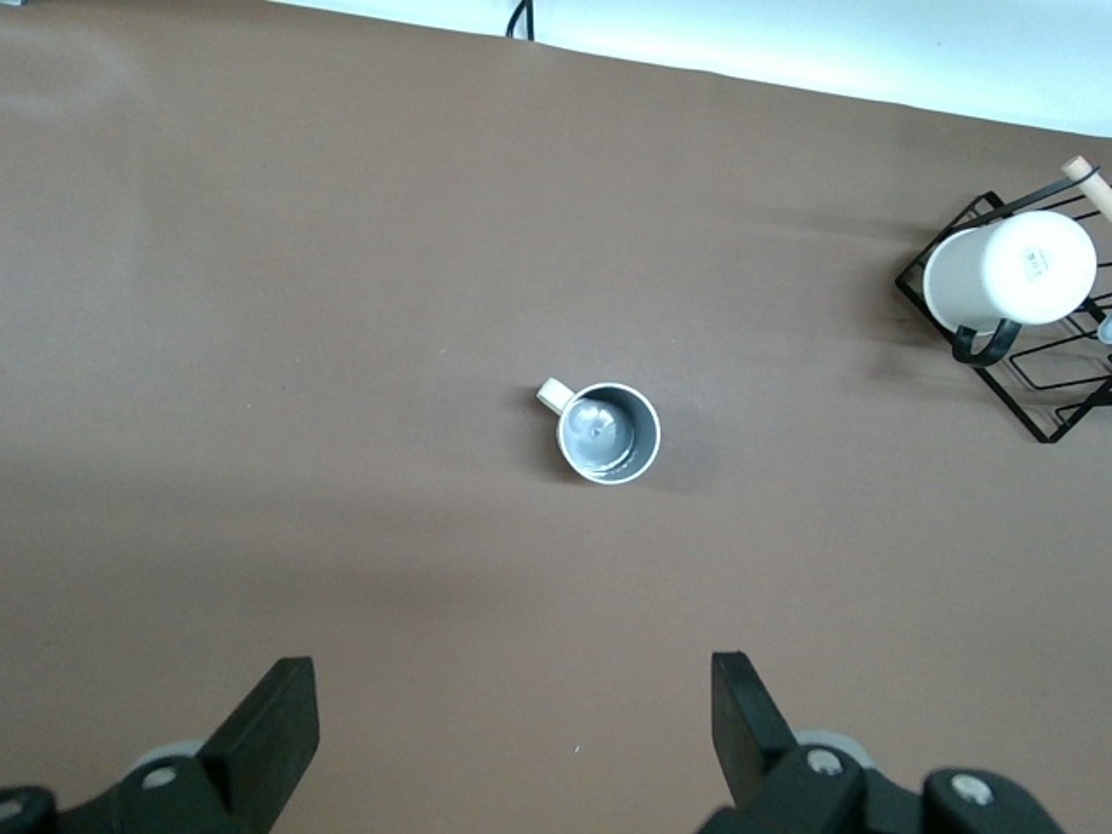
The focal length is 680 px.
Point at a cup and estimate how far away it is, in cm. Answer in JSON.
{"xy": [1020, 270], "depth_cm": 51.6}
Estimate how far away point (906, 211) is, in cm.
66.2
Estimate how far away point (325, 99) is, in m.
0.633
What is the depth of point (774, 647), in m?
0.652
